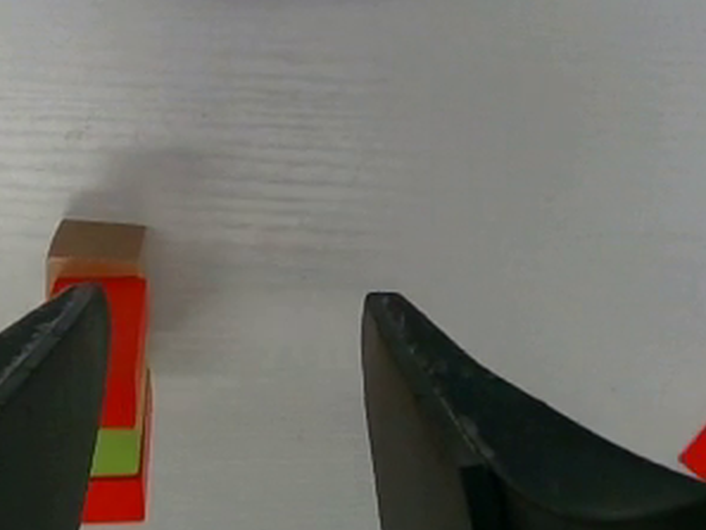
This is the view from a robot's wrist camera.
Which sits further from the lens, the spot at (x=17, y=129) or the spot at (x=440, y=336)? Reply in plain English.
Between the spot at (x=440, y=336) and the spot at (x=17, y=129), the greater distance from the camera belongs to the spot at (x=17, y=129).
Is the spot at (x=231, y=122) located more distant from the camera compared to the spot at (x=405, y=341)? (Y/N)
Y.
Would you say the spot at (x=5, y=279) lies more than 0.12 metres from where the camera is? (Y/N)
Y.
